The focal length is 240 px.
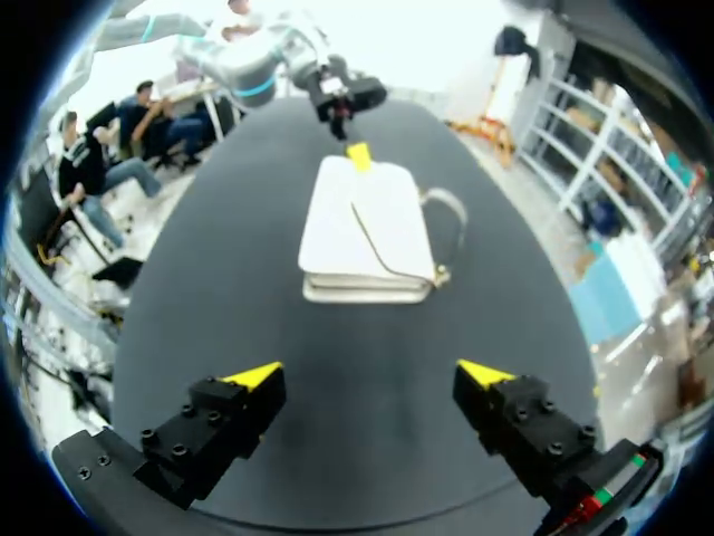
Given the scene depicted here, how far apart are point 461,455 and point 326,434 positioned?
0.134 metres

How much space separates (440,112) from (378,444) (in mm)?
3119

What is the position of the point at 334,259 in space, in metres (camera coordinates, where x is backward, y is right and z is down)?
(-0.220, -0.032, -0.018)

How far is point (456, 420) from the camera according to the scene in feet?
0.641

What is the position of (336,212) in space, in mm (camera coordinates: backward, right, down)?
(-254, -35, -73)

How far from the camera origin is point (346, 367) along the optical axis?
217 mm

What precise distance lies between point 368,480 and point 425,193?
16.47 inches

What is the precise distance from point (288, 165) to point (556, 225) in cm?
265.9

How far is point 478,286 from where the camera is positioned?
0.962 ft

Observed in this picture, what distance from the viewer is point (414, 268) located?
0.226 m

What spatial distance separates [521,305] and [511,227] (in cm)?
17.7

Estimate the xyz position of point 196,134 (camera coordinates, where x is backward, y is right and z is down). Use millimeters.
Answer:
(-1533, -1663, -1396)

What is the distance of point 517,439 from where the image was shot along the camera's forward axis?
0.054m

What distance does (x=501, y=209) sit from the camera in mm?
414

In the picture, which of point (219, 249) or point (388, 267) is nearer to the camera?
point (388, 267)

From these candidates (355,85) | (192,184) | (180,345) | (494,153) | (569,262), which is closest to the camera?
(180,345)

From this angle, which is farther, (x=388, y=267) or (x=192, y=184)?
(x=192, y=184)

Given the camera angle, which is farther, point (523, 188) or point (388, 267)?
point (523, 188)

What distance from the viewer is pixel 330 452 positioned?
168 millimetres

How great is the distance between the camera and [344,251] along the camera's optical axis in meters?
0.227

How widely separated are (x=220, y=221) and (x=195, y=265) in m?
0.083

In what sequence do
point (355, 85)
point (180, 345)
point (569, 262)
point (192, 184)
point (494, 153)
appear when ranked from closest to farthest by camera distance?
point (180, 345), point (355, 85), point (192, 184), point (569, 262), point (494, 153)

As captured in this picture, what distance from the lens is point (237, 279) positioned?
0.253 metres
